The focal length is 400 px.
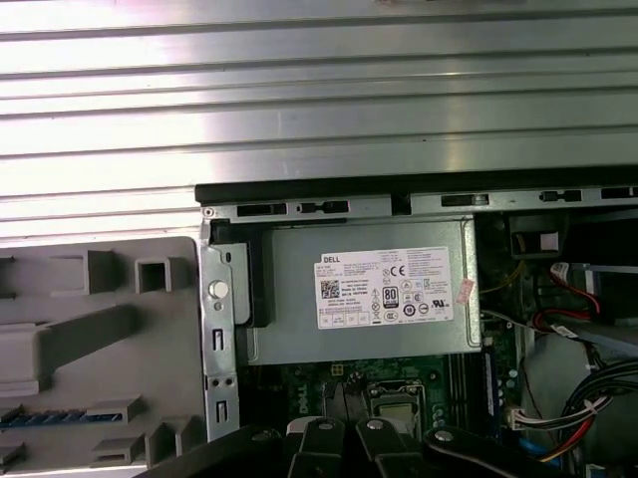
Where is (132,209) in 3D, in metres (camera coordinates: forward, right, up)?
(0.380, -0.179, 0.034)

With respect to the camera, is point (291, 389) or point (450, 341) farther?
point (291, 389)

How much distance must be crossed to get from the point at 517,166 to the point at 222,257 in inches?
12.52

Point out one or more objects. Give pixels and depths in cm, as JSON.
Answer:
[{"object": "grey holder block", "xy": [101, 330], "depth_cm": 31.8}]

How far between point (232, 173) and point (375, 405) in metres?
0.255

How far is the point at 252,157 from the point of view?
38.3 cm

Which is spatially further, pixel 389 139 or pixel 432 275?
pixel 389 139

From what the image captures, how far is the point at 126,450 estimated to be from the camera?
0.344 meters

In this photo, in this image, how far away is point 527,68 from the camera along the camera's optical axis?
0.391 m

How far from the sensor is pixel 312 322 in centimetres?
22.3

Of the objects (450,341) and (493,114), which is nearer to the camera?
(450,341)

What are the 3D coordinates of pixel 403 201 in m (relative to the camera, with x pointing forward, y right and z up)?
(0.217, 0.047, 0.023)

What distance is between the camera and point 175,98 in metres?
0.384

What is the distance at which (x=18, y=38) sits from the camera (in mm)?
383

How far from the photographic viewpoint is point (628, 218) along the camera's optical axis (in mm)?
250

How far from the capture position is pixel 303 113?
0.386 meters

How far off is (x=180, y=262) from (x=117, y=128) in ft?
0.487

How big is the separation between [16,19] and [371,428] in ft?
1.626
